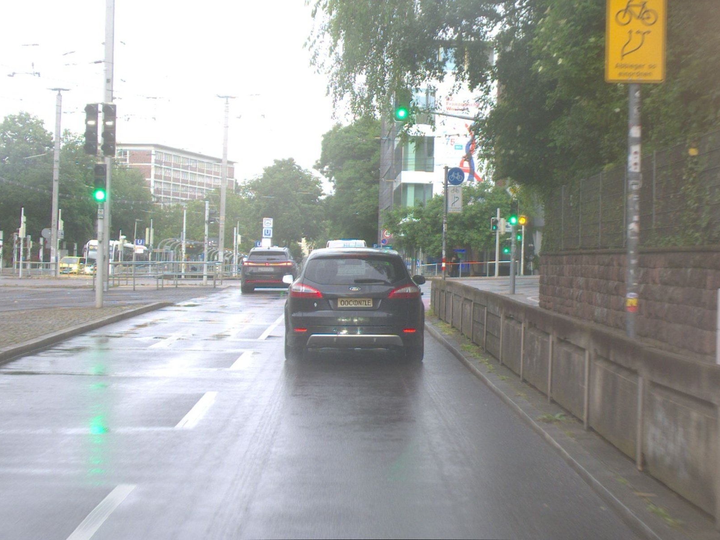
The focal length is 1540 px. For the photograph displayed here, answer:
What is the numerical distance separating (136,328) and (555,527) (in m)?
20.5

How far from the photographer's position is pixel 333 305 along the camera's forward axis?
1877cm

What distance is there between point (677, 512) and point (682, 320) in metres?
10.8

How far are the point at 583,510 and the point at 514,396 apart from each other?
6.33 meters

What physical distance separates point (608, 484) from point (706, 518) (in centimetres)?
157

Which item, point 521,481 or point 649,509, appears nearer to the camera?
point 649,509

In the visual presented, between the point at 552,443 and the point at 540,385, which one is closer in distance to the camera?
the point at 552,443

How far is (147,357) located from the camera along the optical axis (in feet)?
68.5

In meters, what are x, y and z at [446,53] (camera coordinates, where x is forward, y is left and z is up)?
(29.69, -1.67, 4.14)

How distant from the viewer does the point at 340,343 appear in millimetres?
18731

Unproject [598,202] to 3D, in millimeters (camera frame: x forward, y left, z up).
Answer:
(27889, -4316, 1222)

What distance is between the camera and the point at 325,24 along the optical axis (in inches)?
1254

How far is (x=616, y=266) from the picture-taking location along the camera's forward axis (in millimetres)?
25185

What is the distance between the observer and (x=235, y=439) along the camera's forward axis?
12.4 m

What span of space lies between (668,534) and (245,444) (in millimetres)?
4850

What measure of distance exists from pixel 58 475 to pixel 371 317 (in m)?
8.78

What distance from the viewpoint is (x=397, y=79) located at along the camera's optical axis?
3133cm

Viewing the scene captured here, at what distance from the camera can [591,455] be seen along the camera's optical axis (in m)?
11.0

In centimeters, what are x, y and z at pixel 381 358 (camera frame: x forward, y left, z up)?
(1904, -27, -109)

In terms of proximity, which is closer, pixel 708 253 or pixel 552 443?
pixel 552 443

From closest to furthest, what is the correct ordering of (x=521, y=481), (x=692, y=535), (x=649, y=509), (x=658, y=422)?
1. (x=692, y=535)
2. (x=649, y=509)
3. (x=658, y=422)
4. (x=521, y=481)

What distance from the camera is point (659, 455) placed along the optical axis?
31.1 feet

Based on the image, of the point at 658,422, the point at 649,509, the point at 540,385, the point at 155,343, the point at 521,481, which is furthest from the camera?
the point at 155,343
